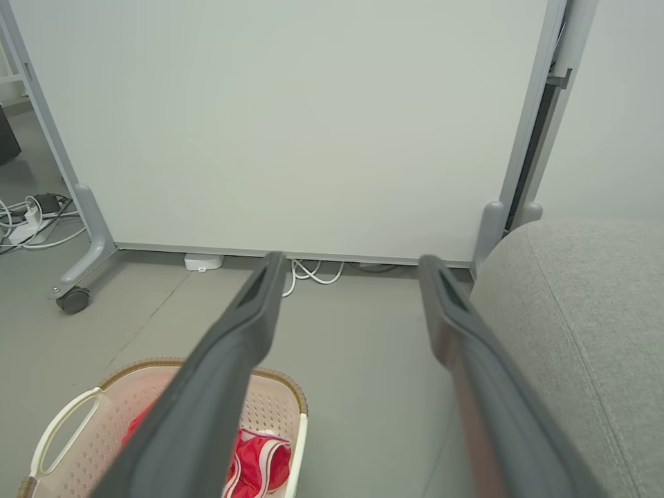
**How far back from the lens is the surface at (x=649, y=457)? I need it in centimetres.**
18.6 cm.

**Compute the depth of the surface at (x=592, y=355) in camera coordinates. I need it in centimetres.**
25.4 cm.

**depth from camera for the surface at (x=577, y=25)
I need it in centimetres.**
50.3 cm.

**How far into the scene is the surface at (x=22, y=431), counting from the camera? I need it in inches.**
22.7 in.

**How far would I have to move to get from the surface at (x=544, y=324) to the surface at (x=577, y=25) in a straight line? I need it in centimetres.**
52.0 cm.

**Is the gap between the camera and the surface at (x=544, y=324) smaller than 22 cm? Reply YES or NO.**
NO.

